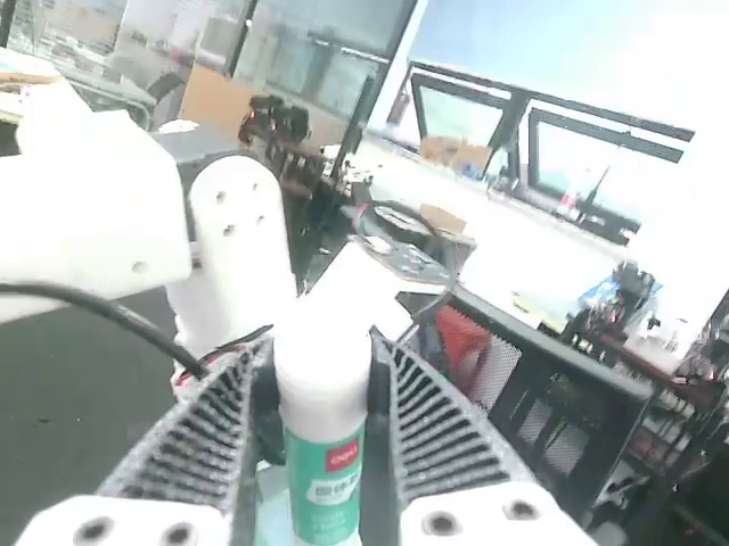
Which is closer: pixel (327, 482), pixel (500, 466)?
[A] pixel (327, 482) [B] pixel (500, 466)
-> [B]
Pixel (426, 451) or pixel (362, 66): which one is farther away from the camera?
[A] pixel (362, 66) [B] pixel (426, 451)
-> [A]
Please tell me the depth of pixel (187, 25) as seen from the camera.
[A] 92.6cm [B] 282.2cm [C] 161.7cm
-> [B]
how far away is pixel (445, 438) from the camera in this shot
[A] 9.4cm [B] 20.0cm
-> [A]
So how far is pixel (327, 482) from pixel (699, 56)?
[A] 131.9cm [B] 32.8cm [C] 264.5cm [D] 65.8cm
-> [C]
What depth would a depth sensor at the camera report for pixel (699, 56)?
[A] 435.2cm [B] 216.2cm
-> [B]
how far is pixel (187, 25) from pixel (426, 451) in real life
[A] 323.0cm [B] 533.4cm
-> [A]
